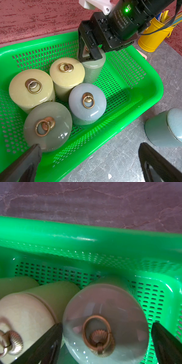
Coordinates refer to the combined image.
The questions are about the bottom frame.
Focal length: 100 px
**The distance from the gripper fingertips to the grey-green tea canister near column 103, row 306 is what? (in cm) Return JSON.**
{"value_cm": 2.9}

